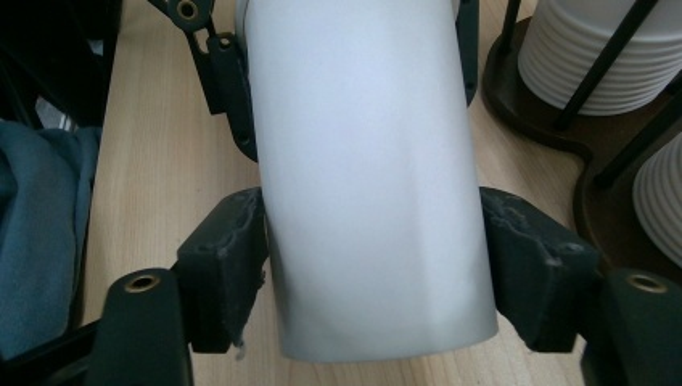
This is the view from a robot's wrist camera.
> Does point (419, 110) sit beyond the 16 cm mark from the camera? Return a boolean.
False
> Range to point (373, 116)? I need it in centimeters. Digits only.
7.5
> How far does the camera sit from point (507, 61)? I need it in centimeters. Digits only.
21.7
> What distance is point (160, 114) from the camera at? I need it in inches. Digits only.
10.3
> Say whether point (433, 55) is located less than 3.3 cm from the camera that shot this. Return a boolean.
False
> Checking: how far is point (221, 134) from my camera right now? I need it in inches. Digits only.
9.5
